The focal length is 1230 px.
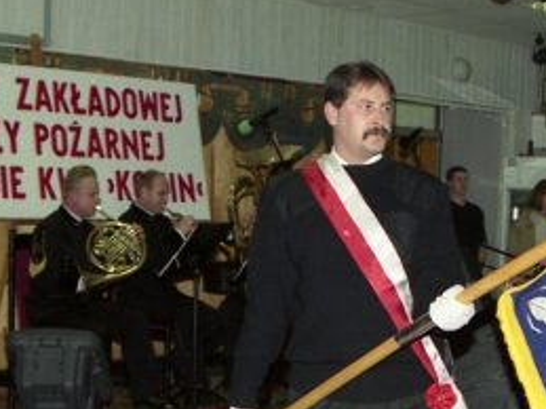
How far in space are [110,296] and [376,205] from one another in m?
4.32

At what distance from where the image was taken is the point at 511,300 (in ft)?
8.54

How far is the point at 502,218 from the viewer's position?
13504mm

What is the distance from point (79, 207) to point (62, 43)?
263 cm

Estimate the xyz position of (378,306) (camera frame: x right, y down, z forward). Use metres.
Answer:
(0.28, 0.27, 3.24)

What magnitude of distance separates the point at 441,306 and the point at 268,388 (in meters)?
4.50

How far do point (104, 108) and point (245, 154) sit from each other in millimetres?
1572

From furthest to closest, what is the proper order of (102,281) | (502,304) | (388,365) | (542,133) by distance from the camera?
(542,133) → (102,281) → (388,365) → (502,304)

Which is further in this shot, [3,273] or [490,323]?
[3,273]

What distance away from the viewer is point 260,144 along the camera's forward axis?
10.8 m

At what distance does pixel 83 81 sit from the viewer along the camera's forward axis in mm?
9516

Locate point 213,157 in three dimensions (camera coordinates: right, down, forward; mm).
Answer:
(-496, -397, 10561)

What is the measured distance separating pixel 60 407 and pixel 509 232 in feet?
27.1

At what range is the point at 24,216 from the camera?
917 cm

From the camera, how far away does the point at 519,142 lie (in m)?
13.7

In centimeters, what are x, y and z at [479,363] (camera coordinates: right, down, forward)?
(80, 62, 474)

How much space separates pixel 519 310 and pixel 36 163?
702 cm

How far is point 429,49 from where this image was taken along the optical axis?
41.0ft

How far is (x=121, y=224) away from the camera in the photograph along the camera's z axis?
717 cm

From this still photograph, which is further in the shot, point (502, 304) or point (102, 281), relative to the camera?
point (102, 281)

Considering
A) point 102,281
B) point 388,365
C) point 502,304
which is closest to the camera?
point 502,304

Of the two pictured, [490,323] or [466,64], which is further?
[466,64]

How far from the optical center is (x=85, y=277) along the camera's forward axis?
708 cm
